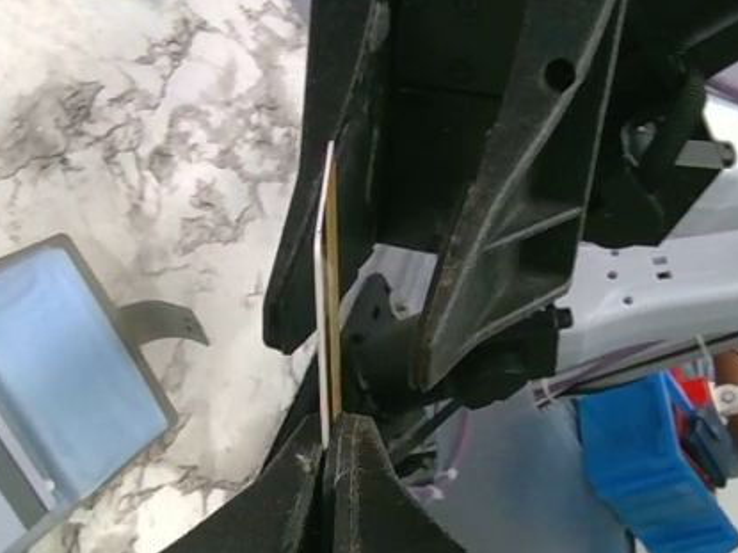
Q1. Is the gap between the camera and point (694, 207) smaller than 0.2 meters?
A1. No

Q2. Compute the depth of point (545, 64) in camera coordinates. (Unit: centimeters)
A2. 18.8 centimeters

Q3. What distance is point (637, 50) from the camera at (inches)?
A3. 11.4 inches

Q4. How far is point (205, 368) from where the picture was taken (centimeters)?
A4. 41.5 centimeters

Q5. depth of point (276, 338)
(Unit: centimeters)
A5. 18.3 centimeters

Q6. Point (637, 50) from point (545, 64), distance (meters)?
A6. 0.120 meters

